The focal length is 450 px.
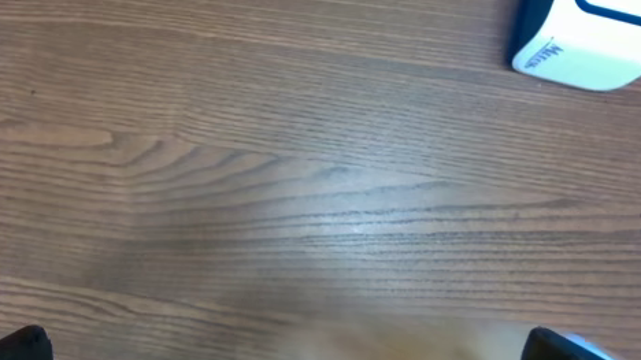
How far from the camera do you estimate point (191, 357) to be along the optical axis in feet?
1.072

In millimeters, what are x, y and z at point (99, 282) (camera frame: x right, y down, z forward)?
(-171, 79, 326)

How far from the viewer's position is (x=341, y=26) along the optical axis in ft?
1.217

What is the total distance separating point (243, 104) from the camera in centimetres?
35.5

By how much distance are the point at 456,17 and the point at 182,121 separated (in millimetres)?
240

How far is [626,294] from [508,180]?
0.422ft

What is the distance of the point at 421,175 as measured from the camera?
36.2cm

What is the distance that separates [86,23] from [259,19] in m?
0.141

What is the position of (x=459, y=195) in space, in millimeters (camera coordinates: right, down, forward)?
(109, 12, 363)

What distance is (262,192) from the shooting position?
34.8cm

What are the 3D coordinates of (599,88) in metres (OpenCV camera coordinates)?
(0.220, -0.073, 0.375)

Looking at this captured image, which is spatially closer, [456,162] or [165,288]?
[165,288]

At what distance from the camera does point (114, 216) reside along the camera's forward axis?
0.334m

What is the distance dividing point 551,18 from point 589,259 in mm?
188

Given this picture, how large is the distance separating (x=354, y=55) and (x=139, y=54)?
0.174 meters

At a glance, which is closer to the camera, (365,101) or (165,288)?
(165,288)

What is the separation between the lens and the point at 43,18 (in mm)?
347

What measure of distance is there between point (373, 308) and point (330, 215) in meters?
0.079

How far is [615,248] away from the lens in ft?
1.216

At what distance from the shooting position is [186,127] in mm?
348
